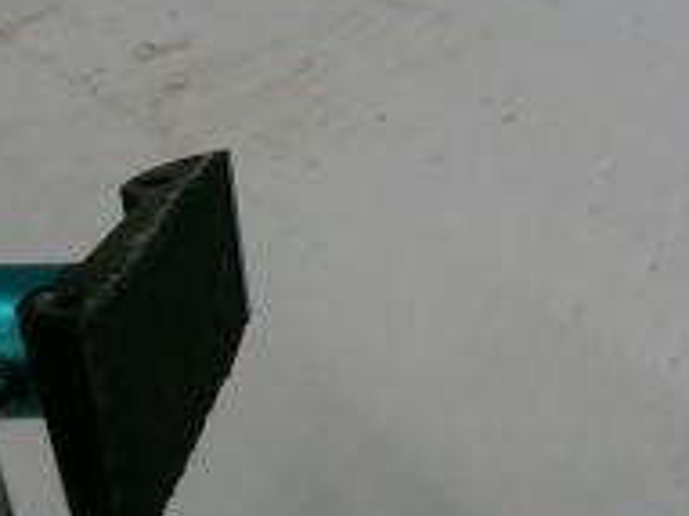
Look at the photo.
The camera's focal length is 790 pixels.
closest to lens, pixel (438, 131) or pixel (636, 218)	pixel (636, 218)
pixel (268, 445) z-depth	193 mm
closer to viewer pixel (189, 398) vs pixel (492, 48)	pixel (189, 398)
